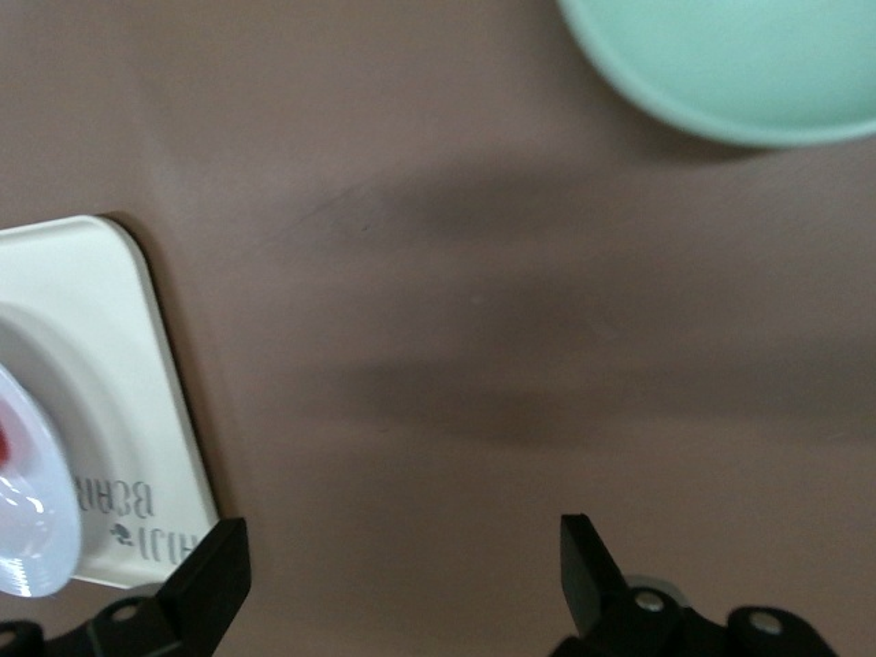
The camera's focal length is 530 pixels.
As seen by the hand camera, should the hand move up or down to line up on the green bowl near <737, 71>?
Should be up.
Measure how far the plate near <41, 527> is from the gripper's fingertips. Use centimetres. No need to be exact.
Something like 42 centimetres.
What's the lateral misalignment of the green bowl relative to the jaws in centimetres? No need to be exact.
About 11 centimetres right, I think.
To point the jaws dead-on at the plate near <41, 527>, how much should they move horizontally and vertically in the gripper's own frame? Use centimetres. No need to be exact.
The gripper should go 31 centimetres left and 13 centimetres down.
